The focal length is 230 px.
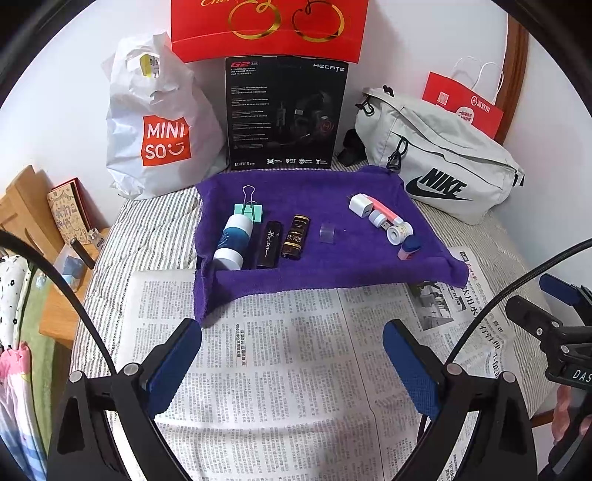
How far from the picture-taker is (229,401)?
0.181 meters

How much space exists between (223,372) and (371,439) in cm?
16.4

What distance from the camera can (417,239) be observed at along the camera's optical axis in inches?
11.14

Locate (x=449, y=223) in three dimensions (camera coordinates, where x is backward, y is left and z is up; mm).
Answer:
(-381, -321, 69)

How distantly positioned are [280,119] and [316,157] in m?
0.113

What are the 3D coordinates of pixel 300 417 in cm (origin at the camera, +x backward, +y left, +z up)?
(-17.5, -0.7, -15.1)

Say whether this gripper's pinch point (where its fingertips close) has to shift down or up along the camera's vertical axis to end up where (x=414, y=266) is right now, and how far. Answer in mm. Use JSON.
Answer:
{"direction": "up", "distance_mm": 23}

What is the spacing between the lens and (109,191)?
0.474 metres

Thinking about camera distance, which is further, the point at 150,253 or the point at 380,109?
the point at 380,109

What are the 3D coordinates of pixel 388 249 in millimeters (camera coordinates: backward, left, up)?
(-314, -141, 11)

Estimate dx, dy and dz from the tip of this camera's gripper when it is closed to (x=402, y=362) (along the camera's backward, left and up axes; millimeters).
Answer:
(45, -49, -12)

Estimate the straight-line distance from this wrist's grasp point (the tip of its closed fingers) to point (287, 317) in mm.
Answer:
120

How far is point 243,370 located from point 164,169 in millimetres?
330

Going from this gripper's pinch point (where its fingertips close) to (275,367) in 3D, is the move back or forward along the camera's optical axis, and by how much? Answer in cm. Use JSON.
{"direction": "forward", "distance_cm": 7.8}

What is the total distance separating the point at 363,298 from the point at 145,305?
27.0 centimetres

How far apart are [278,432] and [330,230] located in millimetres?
252

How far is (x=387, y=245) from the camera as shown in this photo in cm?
31.9

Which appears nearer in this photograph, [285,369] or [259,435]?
[259,435]

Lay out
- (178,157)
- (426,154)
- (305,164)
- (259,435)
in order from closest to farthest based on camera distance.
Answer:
(259,435) → (178,157) → (426,154) → (305,164)

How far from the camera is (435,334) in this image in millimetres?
234

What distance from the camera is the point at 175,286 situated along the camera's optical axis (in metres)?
0.256

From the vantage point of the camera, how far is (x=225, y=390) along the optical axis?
0.618 ft

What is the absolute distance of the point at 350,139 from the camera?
474mm

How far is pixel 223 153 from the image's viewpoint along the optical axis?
40.1cm

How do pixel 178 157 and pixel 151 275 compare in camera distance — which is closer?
pixel 151 275

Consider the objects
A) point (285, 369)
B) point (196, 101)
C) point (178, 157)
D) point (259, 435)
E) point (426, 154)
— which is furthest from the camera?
point (426, 154)

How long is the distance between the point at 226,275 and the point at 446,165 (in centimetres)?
41.5
